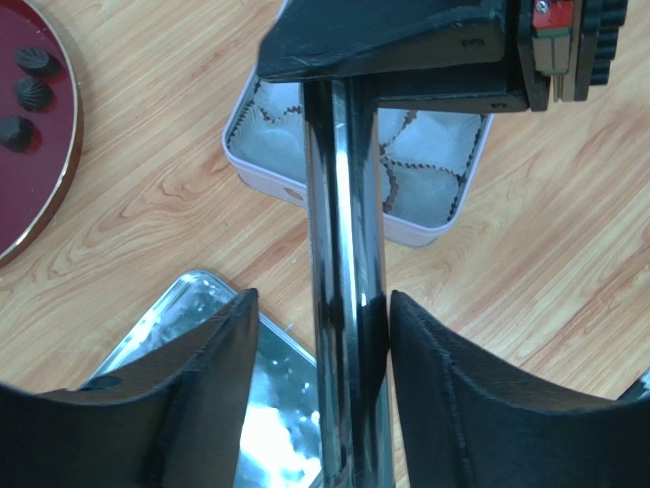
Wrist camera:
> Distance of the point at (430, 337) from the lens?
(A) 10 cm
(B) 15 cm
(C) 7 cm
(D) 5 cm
A
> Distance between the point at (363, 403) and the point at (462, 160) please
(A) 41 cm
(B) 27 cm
B
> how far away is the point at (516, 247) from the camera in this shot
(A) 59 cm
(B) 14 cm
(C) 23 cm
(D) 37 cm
D
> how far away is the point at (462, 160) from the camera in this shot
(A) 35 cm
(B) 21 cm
A
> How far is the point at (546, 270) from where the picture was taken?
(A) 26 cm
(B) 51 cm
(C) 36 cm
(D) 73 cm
C
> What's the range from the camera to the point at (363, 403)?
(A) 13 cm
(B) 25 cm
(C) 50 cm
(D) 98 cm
A
